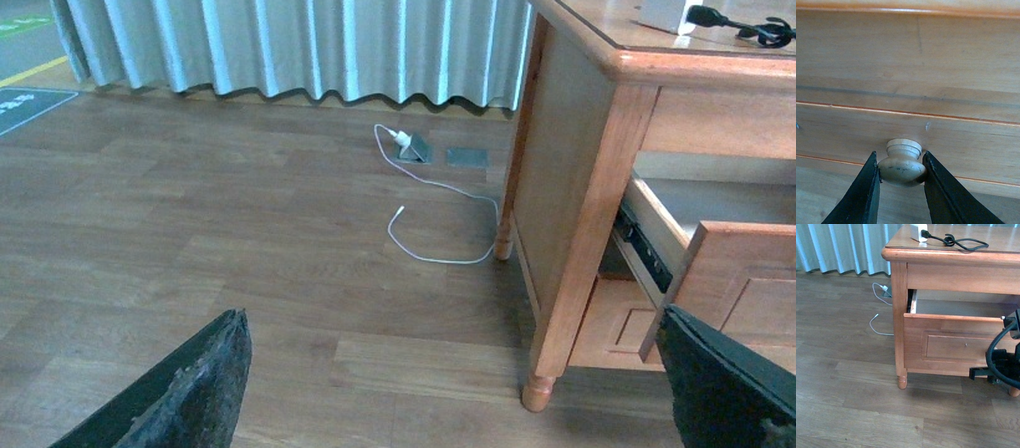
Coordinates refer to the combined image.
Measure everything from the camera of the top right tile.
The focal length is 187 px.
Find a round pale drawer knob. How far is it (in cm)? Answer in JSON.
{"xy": [902, 163], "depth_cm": 8.2}
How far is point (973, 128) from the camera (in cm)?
7.7
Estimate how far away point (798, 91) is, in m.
0.077
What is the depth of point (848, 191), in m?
0.069
